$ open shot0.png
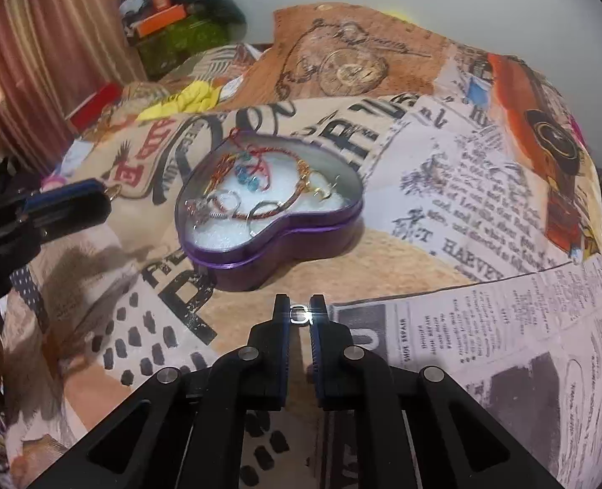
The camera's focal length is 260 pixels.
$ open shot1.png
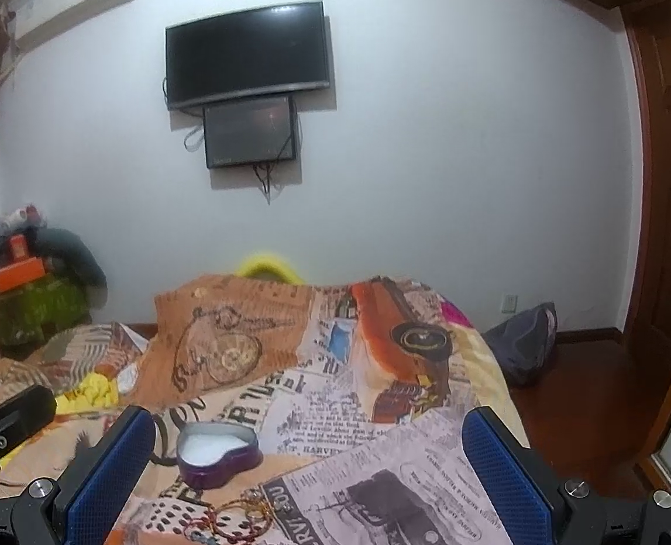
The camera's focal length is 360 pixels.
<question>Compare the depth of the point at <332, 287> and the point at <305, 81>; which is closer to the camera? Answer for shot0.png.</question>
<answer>point at <332, 287></answer>
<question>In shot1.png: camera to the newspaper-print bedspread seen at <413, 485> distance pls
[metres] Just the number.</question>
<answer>0.327</answer>
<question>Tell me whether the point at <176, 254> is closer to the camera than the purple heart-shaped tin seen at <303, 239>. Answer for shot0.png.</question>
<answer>No.</answer>
